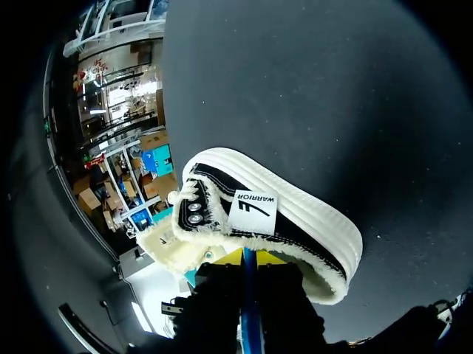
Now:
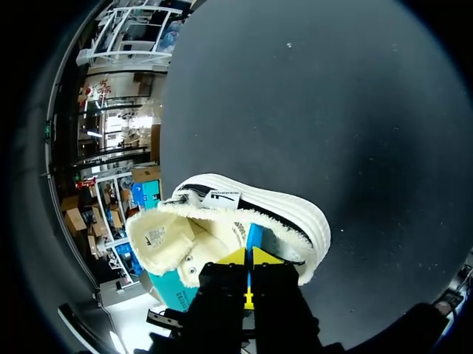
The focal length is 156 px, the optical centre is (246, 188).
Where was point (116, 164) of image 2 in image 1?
[124, 135]
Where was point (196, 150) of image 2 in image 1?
[205, 120]
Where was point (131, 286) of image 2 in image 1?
hidden
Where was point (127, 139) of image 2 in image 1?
[132, 108]
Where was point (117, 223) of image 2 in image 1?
[130, 192]
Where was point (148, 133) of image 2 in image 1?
[153, 98]
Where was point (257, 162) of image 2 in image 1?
[287, 144]
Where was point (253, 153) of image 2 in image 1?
[281, 131]
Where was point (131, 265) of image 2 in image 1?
hidden
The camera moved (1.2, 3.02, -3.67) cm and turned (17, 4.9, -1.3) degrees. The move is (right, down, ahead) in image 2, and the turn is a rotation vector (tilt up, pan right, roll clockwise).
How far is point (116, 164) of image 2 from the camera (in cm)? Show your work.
Match in image 1: (124, 135)
Lens distortion: too large to triangulate
Depth ≈ 191.4 cm
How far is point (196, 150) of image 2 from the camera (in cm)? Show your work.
Match in image 1: (205, 120)
Lens distortion: too large to triangulate
Depth ≈ 26.5 cm
